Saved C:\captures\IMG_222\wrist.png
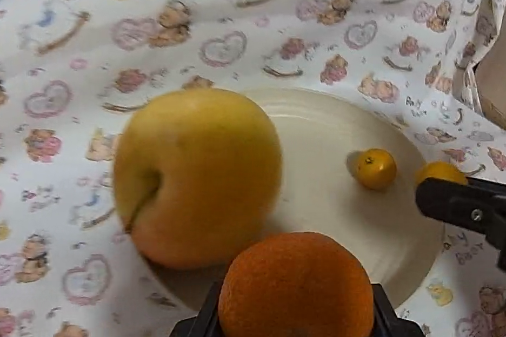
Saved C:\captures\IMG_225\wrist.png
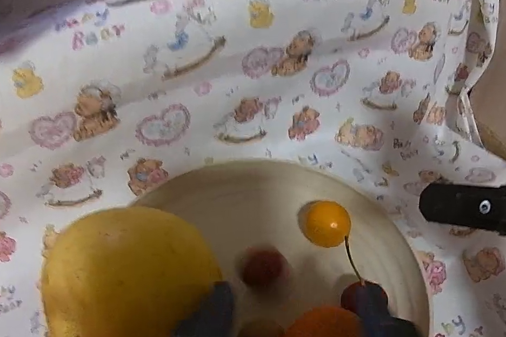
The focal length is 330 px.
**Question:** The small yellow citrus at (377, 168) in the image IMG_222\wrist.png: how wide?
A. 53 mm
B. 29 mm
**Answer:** B

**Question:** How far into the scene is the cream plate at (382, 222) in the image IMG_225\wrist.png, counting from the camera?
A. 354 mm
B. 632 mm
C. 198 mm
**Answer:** C

